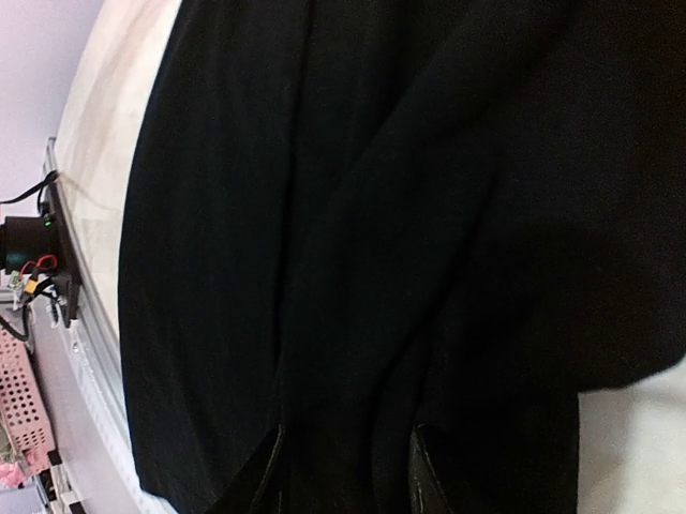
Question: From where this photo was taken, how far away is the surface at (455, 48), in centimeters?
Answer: Close to 8.3 centimeters.

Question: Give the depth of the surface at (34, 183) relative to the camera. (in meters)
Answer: Roughly 0.428 meters from the viewpoint.

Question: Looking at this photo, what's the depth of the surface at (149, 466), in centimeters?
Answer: The surface at (149, 466) sits about 19.3 centimeters away.

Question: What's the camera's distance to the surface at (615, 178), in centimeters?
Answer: About 6.6 centimeters from the camera.

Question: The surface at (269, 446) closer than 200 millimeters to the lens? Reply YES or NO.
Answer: YES

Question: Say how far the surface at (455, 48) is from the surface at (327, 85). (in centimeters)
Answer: Somewhere around 4.7 centimeters.

